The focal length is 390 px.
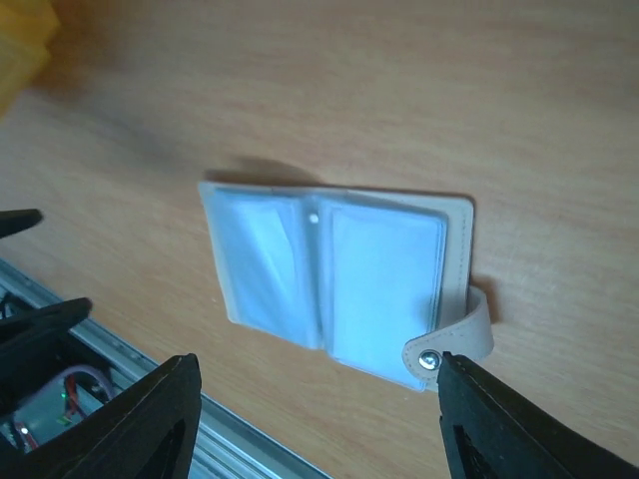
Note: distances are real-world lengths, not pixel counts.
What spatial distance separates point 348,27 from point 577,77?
87 mm

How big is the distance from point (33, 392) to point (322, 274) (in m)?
0.423

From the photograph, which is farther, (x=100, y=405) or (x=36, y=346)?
(x=100, y=405)

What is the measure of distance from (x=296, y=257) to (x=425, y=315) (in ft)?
0.241

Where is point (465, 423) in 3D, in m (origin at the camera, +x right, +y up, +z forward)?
(0.030, -0.038, 0.078)

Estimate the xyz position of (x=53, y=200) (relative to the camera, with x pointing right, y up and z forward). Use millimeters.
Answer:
(-244, 34, 360)

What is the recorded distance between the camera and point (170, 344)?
13.63 inches

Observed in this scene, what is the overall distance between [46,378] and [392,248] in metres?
0.461

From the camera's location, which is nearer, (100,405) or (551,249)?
(551,249)

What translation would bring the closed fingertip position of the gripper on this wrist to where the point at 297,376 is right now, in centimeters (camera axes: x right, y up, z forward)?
(-1.4, -6.2, 17.3)

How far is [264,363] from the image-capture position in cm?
28.3

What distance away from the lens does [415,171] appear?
17.0 centimetres

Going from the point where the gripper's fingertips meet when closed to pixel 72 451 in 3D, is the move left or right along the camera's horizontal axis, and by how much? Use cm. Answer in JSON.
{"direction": "left", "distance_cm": 3.4}

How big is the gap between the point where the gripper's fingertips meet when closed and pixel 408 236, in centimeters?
9.9

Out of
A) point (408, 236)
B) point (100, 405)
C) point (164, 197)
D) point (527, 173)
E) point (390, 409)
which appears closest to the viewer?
point (527, 173)

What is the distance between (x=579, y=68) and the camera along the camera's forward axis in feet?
0.420

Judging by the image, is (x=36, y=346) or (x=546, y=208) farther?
(x=36, y=346)

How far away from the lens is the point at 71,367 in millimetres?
448

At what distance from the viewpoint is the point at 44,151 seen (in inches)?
13.15

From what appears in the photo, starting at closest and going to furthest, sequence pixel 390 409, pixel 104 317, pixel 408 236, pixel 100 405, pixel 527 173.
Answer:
pixel 527 173 → pixel 408 236 → pixel 390 409 → pixel 104 317 → pixel 100 405

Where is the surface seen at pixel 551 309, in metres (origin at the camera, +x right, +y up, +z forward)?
(0.098, -0.031, 0.162)

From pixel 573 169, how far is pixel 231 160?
166mm

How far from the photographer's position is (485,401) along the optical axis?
0.226 ft

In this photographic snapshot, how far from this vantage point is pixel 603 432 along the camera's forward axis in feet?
0.558

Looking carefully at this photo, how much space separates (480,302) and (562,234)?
4.2 centimetres

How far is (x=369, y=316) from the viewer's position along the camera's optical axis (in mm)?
203

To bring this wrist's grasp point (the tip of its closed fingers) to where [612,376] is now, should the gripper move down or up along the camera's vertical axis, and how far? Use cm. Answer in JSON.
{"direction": "down", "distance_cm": 2.4}
